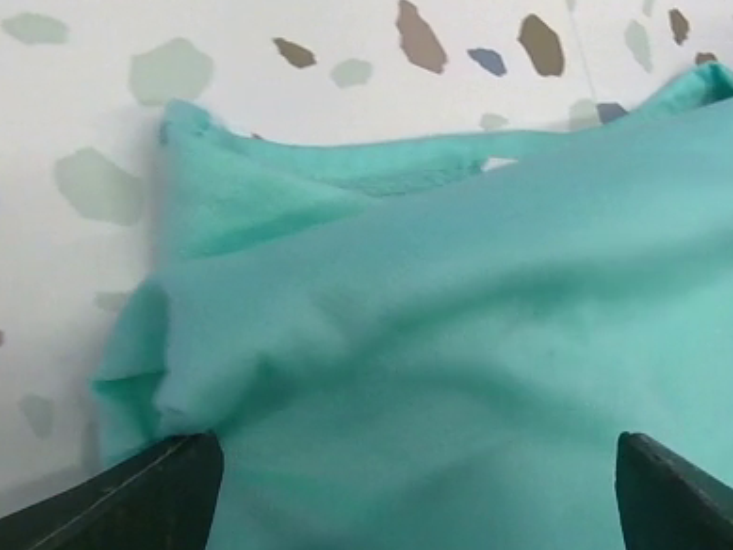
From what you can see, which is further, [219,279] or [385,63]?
[385,63]

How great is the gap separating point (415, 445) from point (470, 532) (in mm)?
23

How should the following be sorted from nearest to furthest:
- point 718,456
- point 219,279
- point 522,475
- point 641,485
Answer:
point 641,485 < point 219,279 < point 522,475 < point 718,456

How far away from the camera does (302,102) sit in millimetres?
183

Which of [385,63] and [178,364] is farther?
[385,63]

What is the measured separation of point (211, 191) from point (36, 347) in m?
0.046

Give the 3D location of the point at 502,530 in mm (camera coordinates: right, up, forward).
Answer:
(31, -58, 161)

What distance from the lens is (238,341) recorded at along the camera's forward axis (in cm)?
13.9

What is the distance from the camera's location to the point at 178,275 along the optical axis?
14.4 cm

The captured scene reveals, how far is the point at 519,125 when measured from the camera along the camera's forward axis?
20.6cm

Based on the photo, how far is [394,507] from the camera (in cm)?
15.6

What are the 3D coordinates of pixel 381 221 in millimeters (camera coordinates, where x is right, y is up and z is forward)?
(4, 11, 159)

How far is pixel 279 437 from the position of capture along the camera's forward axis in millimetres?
152

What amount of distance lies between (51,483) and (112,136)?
0.072 meters

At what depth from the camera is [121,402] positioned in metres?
0.151

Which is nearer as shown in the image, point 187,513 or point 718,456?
point 187,513

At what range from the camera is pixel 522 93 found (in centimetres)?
20.9

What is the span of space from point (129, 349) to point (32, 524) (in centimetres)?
5.8

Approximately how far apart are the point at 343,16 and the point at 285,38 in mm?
18

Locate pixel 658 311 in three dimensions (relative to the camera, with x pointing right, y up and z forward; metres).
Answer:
(0.078, -0.010, 0.188)

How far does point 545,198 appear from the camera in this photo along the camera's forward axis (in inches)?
6.83

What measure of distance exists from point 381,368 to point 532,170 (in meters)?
0.064

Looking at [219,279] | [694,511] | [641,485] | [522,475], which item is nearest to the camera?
[694,511]
